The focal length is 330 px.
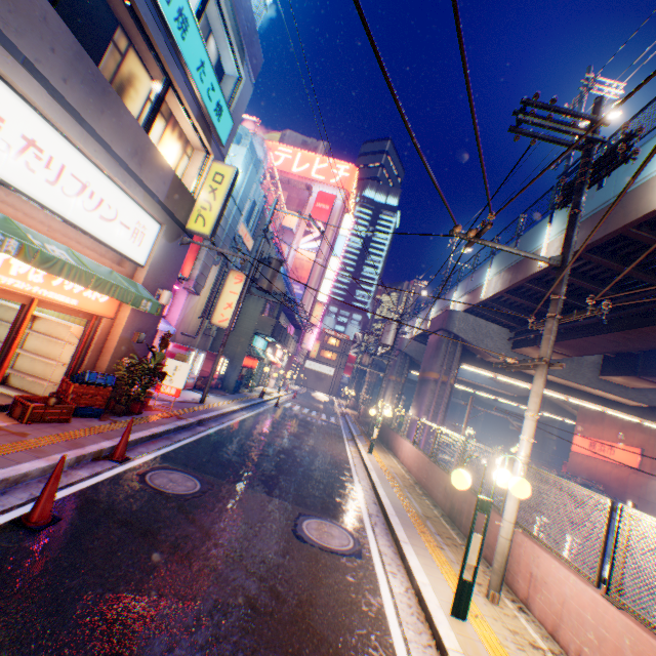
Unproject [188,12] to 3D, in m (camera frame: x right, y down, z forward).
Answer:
(-3.26, -7.33, 7.63)

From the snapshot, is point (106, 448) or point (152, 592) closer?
point (152, 592)

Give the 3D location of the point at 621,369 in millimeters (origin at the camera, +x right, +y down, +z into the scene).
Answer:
(16605, 2347, 18547)

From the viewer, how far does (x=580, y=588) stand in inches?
184

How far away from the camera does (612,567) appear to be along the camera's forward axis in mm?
4297

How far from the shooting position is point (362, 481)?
10914mm

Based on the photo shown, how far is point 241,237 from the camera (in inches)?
722

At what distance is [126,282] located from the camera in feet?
27.2

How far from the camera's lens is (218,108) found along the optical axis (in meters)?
9.98

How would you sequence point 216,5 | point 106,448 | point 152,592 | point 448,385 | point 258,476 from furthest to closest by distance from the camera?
point 448,385 > point 216,5 > point 258,476 > point 106,448 > point 152,592

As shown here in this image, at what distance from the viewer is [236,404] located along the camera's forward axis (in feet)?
55.4

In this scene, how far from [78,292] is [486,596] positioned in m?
10.0

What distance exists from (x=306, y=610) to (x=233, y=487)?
11.5 ft

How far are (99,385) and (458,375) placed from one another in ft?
106

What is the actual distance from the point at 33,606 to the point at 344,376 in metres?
66.4

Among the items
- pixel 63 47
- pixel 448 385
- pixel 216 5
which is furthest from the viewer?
pixel 448 385

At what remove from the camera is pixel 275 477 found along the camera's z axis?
8664 millimetres

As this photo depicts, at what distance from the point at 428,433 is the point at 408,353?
48.5 ft

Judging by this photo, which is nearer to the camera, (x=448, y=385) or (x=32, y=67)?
(x=32, y=67)

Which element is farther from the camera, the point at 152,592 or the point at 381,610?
the point at 381,610

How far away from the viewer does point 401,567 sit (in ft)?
19.7

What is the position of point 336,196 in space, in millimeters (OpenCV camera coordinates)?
(1226, -18535, 46156)

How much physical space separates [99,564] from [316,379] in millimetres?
64270
